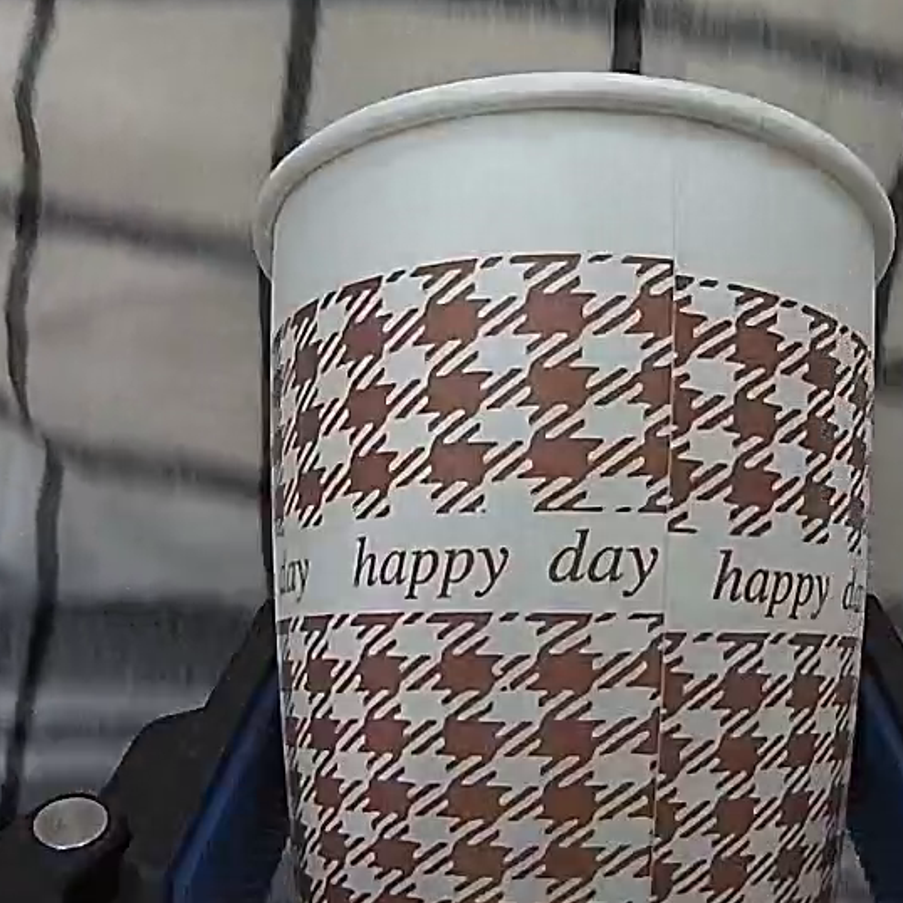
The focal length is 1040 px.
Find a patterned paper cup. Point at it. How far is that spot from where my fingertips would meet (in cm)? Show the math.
Where the fingertips would meet: at (576, 643), depth ≈ 12.9 cm
Patterned paper cup: at (566, 313), depth ≈ 8.2 cm
Ahead = object depth - fingertip depth = 8.2 - 12.9 = -4.7 cm
Right of the fingertips ≈ -0.1 cm
Down from the fingertips ≈ -4.0 cm
Total distance = sqrt(ahead^2 + right^2 + down^2) = sqrt((-4.7)^2 + (-0.1)^2 + (-4.0)^2) = 6.2 cm
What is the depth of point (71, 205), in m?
0.20
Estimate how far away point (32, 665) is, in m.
0.22
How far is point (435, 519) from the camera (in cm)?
8.0
